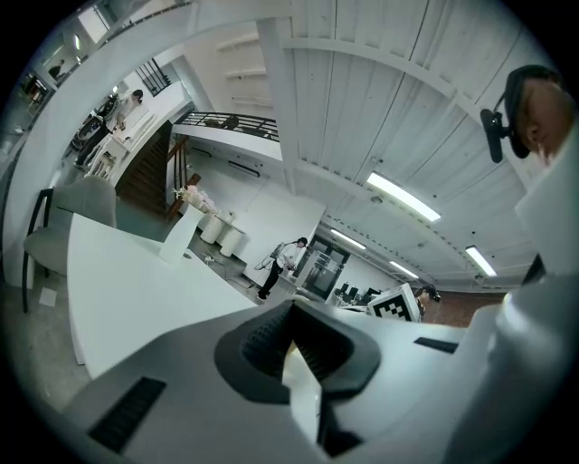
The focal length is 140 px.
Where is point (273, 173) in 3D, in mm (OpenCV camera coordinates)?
(-481, -1677, 3706)

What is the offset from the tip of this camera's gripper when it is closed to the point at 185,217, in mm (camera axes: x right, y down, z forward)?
(-411, -109, 341)

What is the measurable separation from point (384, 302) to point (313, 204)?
12.001ft

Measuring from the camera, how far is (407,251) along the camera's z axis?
3.23 m

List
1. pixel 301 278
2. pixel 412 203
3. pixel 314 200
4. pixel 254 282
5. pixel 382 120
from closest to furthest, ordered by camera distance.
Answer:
1. pixel 382 120
2. pixel 412 203
3. pixel 301 278
4. pixel 254 282
5. pixel 314 200

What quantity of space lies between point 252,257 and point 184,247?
303.9 centimetres

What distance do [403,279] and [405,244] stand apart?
2.18 meters

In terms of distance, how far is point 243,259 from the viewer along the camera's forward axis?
11.143 ft

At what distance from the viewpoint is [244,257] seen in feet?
11.18

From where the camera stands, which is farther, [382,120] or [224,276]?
[224,276]

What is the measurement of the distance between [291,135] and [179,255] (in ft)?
7.76

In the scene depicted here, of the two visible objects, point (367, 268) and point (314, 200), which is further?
point (367, 268)

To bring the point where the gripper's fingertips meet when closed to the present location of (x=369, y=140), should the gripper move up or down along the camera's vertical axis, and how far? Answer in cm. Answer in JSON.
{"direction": "up", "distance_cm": 129.3}

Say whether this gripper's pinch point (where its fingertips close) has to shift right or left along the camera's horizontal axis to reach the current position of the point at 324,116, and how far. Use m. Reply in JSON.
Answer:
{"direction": "right", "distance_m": 0.458}

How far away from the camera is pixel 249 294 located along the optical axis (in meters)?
2.54

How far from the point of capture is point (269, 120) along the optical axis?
3.25 m

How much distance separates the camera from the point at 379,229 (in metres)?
3.24

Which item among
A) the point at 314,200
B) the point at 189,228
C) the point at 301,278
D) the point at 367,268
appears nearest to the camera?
the point at 189,228

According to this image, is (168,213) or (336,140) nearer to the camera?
(336,140)

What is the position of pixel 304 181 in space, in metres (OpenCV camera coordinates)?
(0.345, -1.257, 3.268)

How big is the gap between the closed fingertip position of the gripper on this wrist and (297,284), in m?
2.35

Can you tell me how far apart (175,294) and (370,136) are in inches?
90.35

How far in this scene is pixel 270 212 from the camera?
12.043 ft

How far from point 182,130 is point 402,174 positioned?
649.9cm

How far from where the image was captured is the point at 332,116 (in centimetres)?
147.2

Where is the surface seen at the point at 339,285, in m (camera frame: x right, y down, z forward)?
(1.655, 1.779, 4.289)

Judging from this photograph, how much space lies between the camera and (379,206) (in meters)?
2.44
